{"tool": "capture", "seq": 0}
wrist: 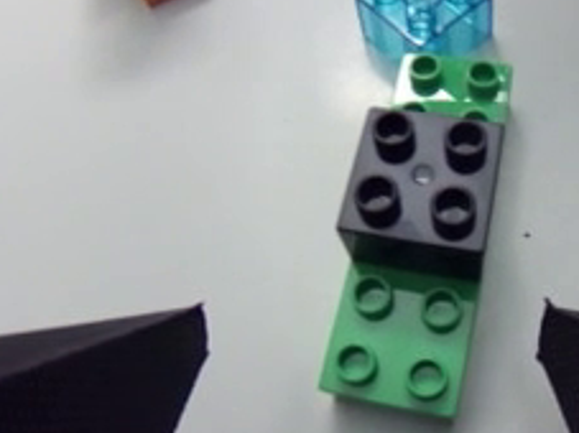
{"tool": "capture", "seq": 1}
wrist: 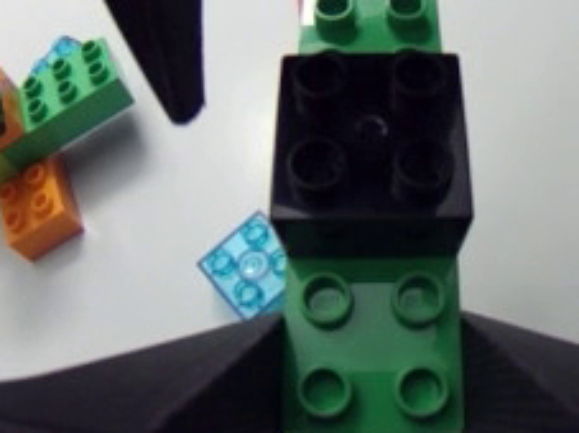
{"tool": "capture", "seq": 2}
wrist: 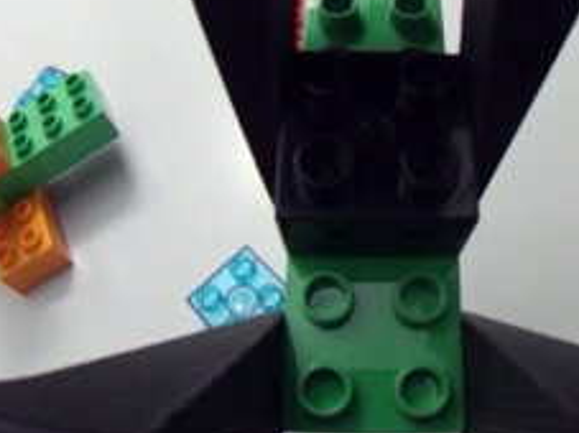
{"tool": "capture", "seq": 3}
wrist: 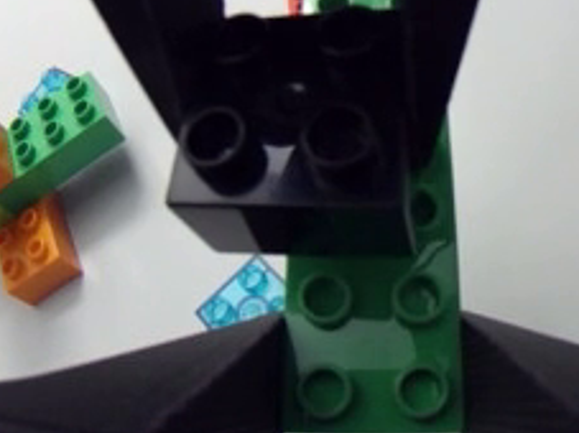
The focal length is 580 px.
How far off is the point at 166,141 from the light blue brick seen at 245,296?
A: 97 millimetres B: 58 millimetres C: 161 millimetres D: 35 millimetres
A
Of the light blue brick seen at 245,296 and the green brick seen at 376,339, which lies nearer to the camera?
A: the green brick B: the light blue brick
A
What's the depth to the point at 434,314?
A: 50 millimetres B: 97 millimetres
B
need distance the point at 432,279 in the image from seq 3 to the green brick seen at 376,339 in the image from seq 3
15 millimetres
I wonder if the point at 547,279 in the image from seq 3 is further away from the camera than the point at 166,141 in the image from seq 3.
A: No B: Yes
A
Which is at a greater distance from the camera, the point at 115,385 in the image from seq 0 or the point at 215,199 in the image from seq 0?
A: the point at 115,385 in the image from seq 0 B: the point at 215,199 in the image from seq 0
B
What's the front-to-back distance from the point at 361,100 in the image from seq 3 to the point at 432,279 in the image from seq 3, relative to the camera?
21 millimetres
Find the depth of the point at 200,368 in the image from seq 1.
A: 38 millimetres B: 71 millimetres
B
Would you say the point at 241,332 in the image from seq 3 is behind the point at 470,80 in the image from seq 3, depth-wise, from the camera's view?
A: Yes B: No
B
